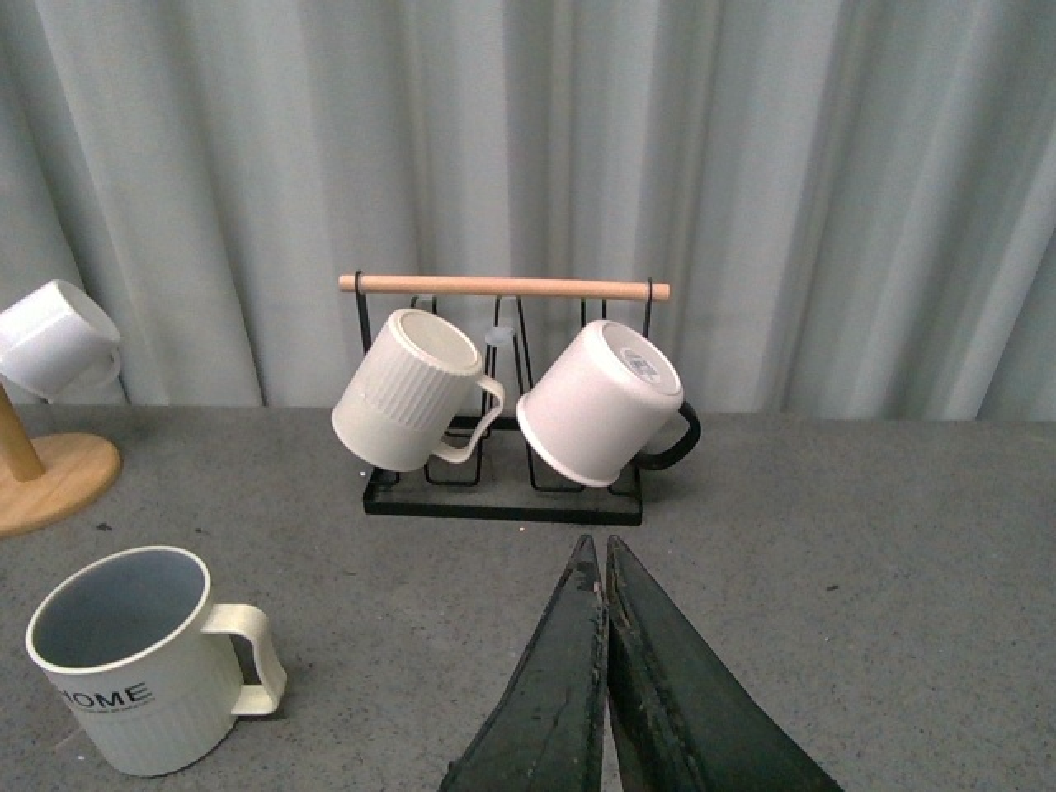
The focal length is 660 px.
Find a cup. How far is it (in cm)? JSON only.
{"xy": [129, 639], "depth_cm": 35.8}
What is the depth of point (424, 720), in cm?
37.6
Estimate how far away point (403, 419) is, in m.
0.46
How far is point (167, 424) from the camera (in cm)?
64.9
